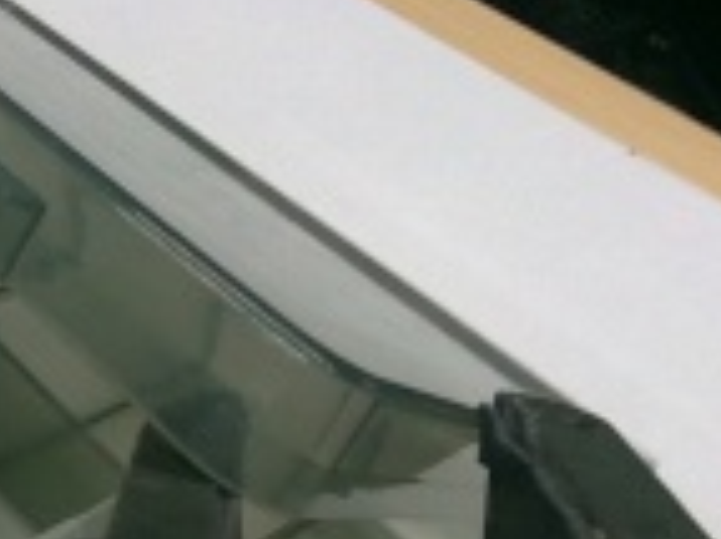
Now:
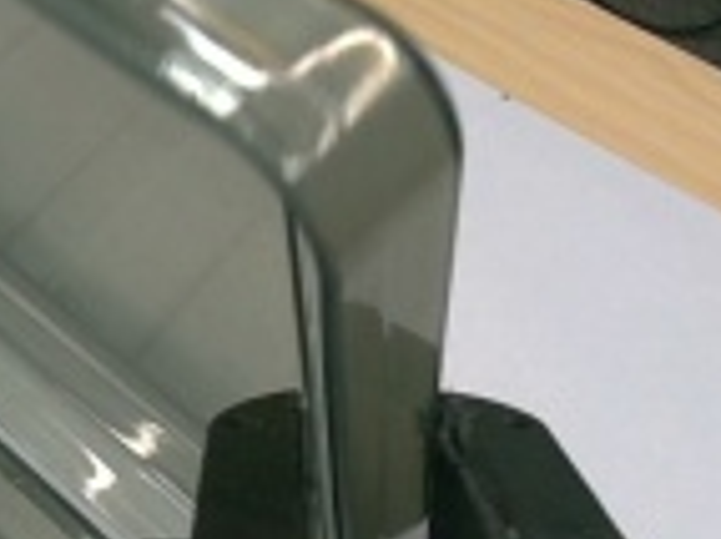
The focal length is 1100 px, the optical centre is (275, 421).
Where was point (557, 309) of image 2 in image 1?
[691, 306]
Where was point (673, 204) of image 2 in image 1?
out of view
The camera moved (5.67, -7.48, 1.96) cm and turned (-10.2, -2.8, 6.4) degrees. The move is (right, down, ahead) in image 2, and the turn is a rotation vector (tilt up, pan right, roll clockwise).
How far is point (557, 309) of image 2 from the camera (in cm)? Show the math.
Match in image 1: (691, 306)
Lens distortion: small
Without the rotation = (691, 306) rotated by (10.2, 2.8, -6.4) degrees = (744, 45)
Disparity in y = 45 - 309 = -264 px
Pixels from centre = 45 - 421 = -376 px
Depth = (focal length * move down - pixels from centre * move ahead) / disparity = (1100 * (-7.48) - (-376) * 1.96) / (-264) = (-8228 - (-736.96)) / (-264) = -7491.04 / (-264) = 28.4 cm
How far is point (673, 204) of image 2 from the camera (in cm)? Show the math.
Match in image 1: out of view, so can't triangulate
Depth by eye: about 30.9 cm
